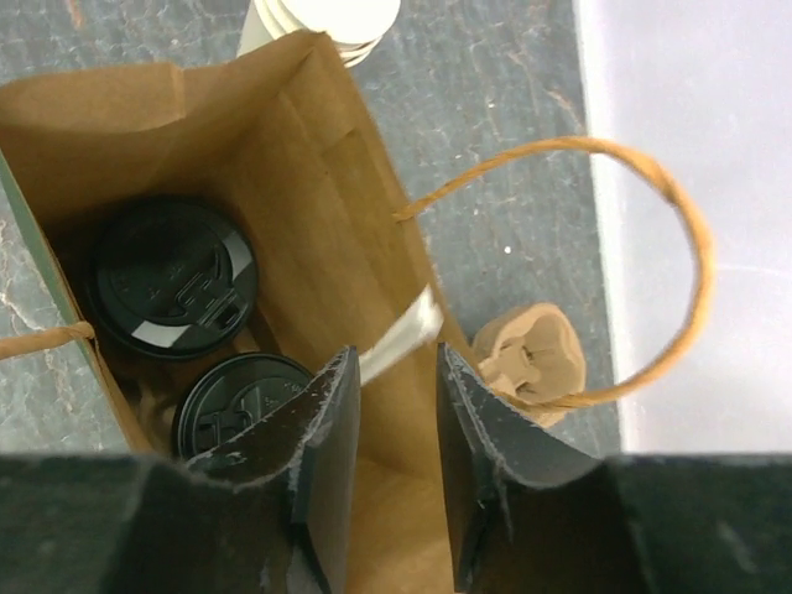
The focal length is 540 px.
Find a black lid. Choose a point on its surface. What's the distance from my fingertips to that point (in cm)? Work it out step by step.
Where the fingertips would meet: pixel (397, 359), depth ≈ 15.0 cm
Black lid: pixel (175, 262), depth ≈ 27.9 cm
Ahead = object depth - fingertip depth = 27.9 - 15.0 = 12.9 cm
Right of the fingertips ≈ -11.8 cm
Down from the fingertips ≈ -3.5 cm
Total distance = √(ahead² + right² + down²) = √(12.9² + (-11.8)² + (-3.5)²) = 17.8 cm
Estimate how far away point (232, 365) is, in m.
0.29
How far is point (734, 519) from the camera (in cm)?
3.1
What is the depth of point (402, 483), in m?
0.29
